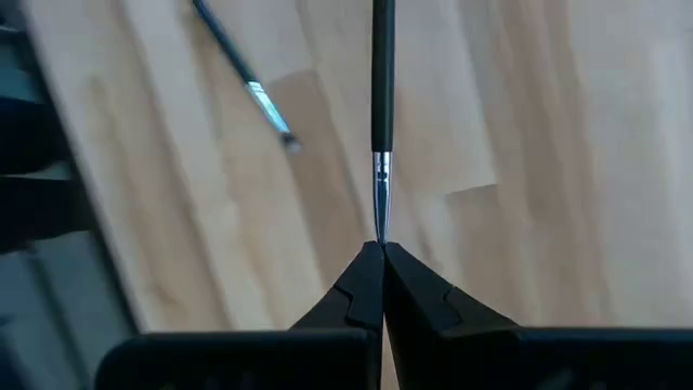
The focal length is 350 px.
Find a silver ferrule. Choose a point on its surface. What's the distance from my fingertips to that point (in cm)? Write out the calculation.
Where the fingertips would meet: pixel (387, 254), depth: about 10.9 cm
Silver ferrule: pixel (253, 87), depth: about 24.2 cm
Ahead = object depth - fingertip depth = 24.2 - 10.9 = 13.3 cm
Right of the fingertips: about -7.9 cm
Down from the fingertips: about -9.3 cm
Distance = sqrt(ahead^2 + right^2 + down^2) = sqrt(13.3^2 + (-7.9)^2 + (-9.3)^2) = 18.0 cm
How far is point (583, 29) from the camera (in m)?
0.19
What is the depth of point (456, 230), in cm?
22.7
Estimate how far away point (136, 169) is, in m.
0.28
